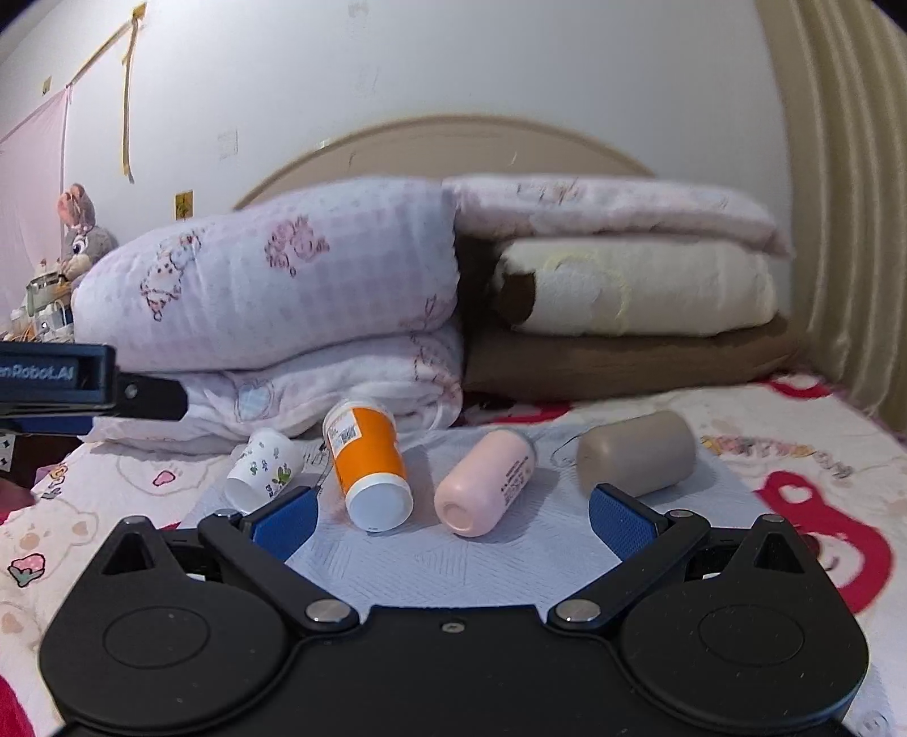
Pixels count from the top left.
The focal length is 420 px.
Input: What's the camera's distance to the orange cup at (360, 431)?
[a] 9 inches [b] 16 inches
Output: b
Input: Is the orange cup at (360, 431)'s width under 5.9 inches?
[a] No [b] Yes
Output: b
